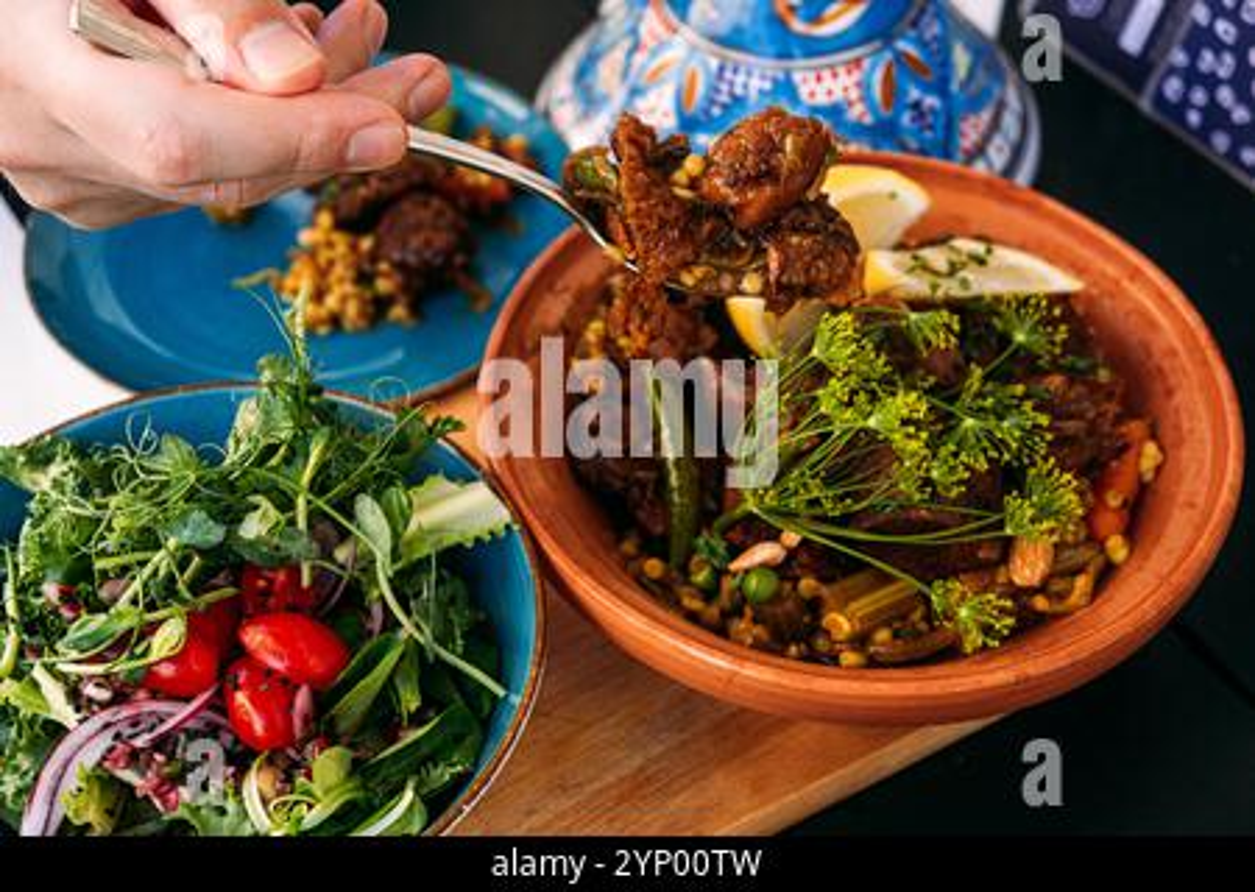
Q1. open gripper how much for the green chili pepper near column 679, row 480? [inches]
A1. Just about 0.5 in.

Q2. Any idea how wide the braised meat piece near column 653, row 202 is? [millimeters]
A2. Around 28 mm, I'd say.

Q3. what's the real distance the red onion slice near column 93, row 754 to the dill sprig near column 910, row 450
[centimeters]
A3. About 28.3 cm apart.

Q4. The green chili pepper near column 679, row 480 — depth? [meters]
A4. Looks like 0.709 m.

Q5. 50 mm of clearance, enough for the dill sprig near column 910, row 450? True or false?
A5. False.

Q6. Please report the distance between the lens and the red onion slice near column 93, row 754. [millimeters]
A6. Depth: 649 mm.

